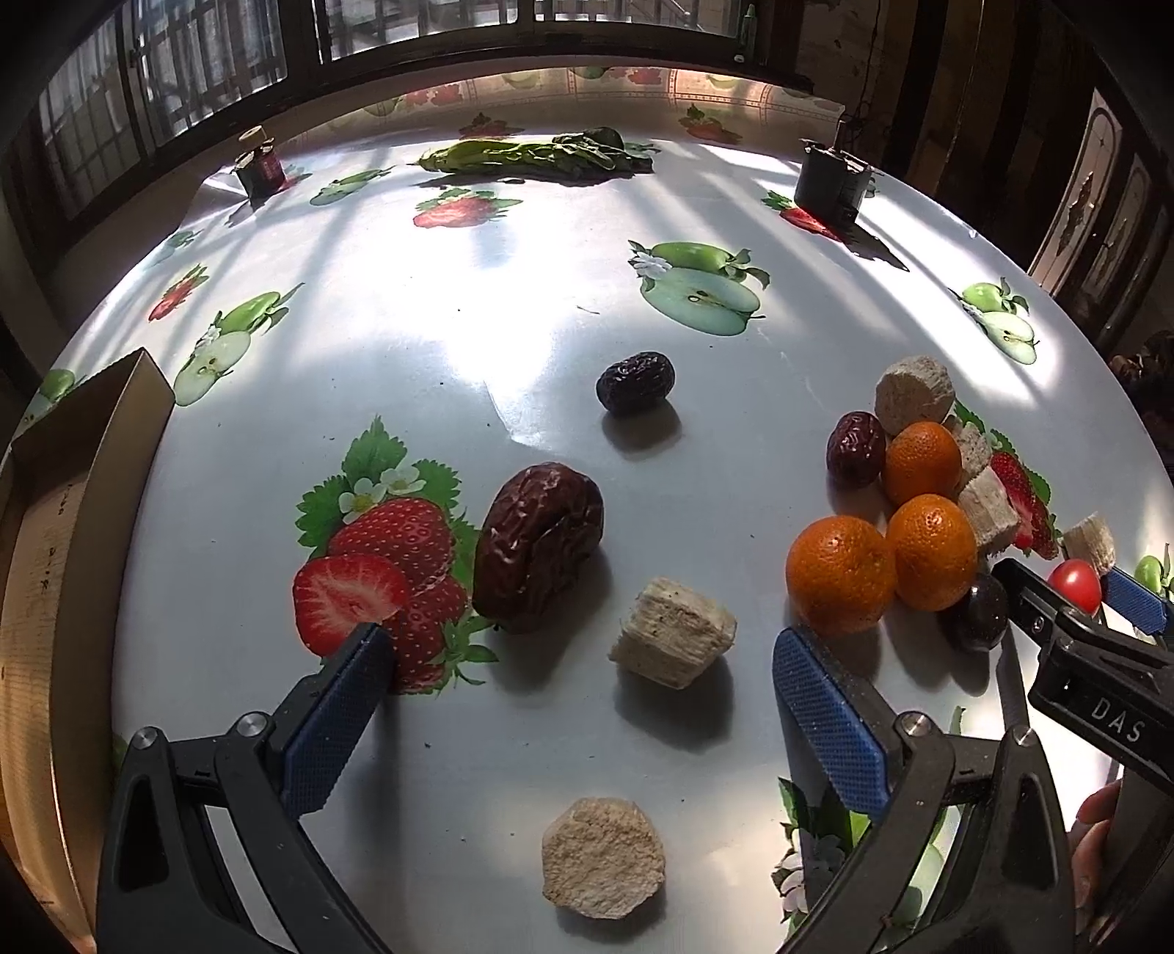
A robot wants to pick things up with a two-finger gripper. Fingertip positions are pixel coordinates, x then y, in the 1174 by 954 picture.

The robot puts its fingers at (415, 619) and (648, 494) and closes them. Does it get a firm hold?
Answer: Yes

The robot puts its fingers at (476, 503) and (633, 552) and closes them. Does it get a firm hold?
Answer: Yes

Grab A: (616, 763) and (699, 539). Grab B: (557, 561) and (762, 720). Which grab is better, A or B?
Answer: A

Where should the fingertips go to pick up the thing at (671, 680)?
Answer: [[597, 586], [734, 702]]

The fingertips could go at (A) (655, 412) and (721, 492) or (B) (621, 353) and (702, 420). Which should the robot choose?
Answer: B

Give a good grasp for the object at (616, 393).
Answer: [[568, 420], [694, 375]]

